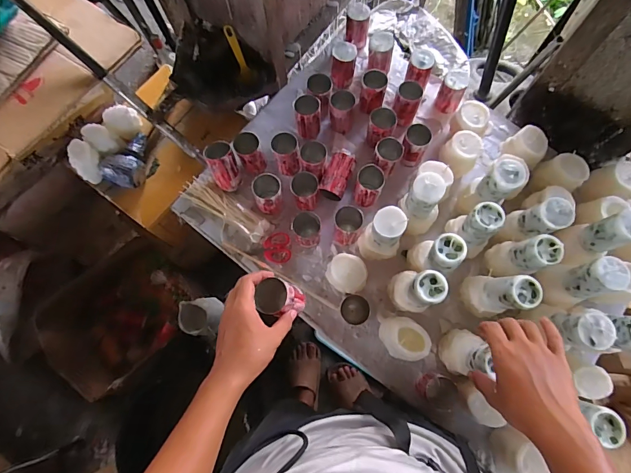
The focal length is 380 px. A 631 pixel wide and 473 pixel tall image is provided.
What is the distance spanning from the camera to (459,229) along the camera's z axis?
2.114 feet

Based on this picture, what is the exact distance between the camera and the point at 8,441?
1.26 meters

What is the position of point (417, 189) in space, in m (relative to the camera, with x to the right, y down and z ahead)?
(0.163, -0.075, 0.589)

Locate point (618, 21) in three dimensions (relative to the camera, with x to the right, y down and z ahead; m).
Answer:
(0.492, -0.349, 0.577)

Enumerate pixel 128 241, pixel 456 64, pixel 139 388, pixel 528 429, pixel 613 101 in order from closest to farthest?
pixel 528 429
pixel 613 101
pixel 456 64
pixel 139 388
pixel 128 241

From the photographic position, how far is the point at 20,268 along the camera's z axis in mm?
1189

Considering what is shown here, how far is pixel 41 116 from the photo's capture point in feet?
2.16

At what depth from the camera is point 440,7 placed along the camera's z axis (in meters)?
1.65

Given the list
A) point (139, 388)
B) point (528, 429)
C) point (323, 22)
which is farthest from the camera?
point (139, 388)

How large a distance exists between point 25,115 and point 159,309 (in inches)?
31.94

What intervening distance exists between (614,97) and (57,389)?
176.6 centimetres

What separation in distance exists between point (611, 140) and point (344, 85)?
1.896 feet

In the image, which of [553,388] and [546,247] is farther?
[546,247]

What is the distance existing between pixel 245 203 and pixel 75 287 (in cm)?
78.9

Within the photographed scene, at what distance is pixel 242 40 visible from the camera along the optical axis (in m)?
0.76

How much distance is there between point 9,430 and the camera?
126.2cm

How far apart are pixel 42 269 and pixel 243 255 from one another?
33.30 inches

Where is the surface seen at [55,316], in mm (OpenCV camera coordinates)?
(-803, 246, 1208)

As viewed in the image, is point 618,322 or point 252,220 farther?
point 252,220

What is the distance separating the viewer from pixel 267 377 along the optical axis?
4.116 ft

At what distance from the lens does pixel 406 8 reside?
1.02m

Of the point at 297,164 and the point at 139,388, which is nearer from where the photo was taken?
the point at 297,164

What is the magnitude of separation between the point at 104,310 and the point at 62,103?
0.81 metres
